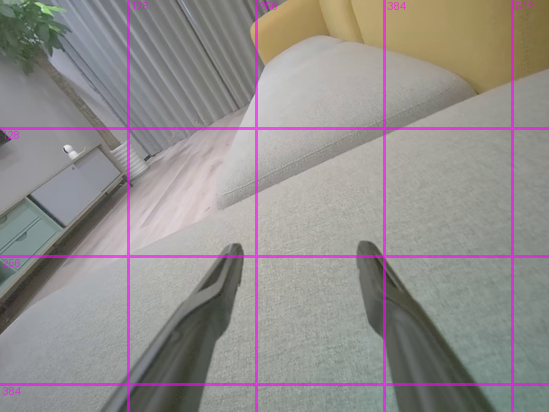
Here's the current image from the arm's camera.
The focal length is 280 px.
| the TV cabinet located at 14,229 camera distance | 1.88 meters |
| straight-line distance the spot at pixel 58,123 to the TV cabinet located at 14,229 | 1.47 meters |
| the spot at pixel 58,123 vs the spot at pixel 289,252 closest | The spot at pixel 289,252 |
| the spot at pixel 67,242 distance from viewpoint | 2.46 meters |
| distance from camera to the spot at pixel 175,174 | 2.50 meters |
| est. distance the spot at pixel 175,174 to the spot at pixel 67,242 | 1.08 meters |
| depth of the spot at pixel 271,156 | 0.58 meters |
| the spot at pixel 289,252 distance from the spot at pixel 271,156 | 0.37 meters |
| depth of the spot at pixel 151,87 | 3.60 meters |
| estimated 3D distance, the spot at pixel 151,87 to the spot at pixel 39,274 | 2.42 meters |
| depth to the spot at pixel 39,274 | 2.16 meters |
